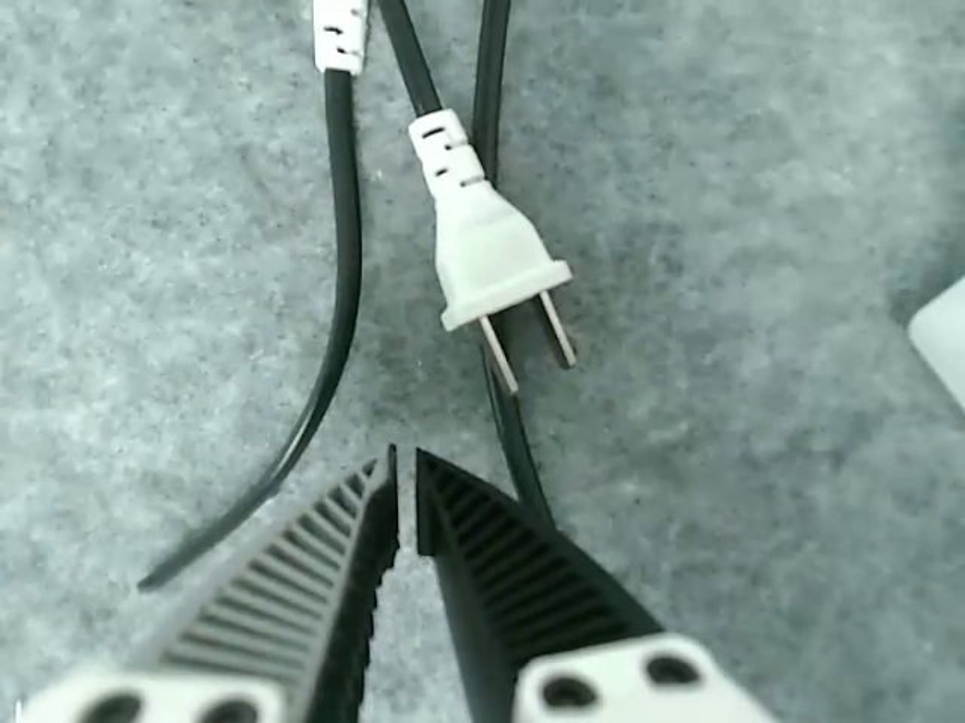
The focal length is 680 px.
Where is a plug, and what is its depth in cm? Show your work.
Pixel: (493, 262)
Edges: (440, 282), (527, 217)
Size in pixels = sqrt((527 - 440)^2 + (282 - 217)^2) = 109 px
Physical size: about 1.7 cm
Depth = focal length * physical size / size in pixels = 680 * 1.7 / 109 = 10.6 cm
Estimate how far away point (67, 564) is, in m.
0.131
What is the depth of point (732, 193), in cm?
11.3
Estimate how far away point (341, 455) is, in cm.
12.4
